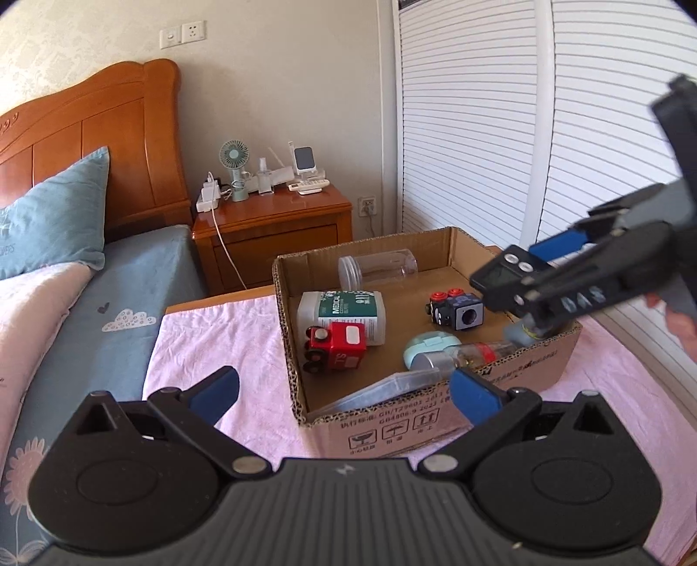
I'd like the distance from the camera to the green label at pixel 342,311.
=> 30.2 cm or so.
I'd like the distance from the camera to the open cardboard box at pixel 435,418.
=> 22.2 cm or so.
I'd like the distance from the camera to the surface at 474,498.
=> 4.8 cm or so.
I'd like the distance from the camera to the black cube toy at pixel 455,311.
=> 31.3 cm or so.
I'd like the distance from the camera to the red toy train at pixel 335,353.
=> 26.5 cm or so.
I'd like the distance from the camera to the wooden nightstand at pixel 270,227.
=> 89.4 cm or so.
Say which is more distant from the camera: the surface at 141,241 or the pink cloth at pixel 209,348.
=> It's the surface at 141,241.
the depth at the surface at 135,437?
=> 6.0 cm.
